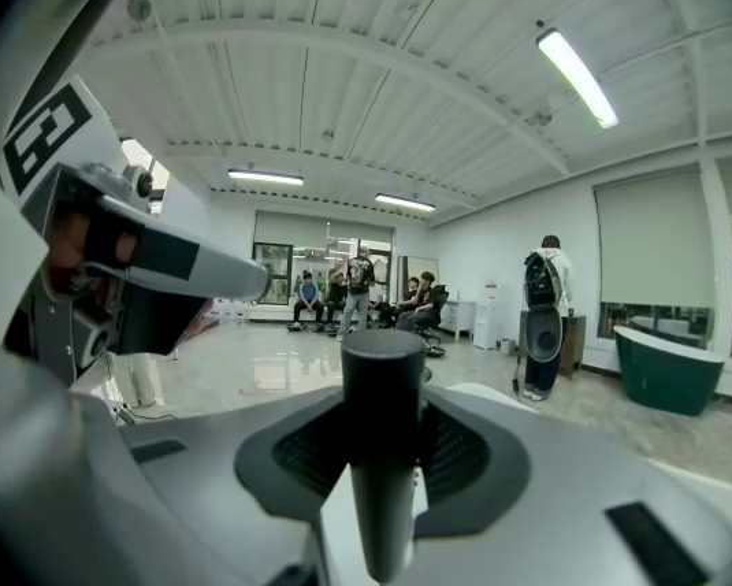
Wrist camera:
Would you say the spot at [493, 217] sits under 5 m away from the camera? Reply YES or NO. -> YES
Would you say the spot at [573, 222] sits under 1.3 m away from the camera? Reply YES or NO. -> NO
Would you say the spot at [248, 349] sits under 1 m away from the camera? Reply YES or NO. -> NO
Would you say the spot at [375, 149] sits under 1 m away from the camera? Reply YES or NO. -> NO
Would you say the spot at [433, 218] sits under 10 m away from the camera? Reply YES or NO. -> YES
